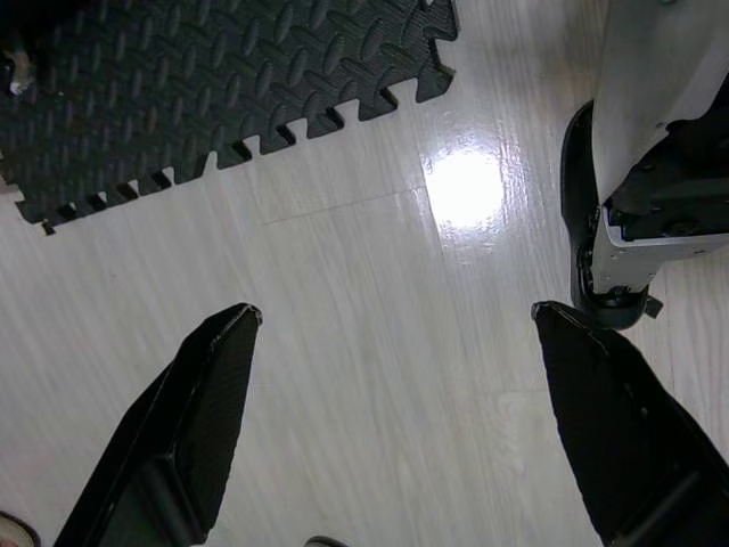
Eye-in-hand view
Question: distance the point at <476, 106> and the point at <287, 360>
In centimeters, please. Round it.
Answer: 41 cm

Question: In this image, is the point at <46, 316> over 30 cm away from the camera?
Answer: yes

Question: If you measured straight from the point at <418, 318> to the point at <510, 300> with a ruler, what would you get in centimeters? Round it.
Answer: 11 cm

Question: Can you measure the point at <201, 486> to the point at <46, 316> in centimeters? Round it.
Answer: 88 cm

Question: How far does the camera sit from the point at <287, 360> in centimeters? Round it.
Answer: 65 cm

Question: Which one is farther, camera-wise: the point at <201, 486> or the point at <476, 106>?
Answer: the point at <476, 106>

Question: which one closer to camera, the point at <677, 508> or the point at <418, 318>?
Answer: the point at <677, 508>

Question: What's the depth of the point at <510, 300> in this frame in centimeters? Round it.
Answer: 54 cm

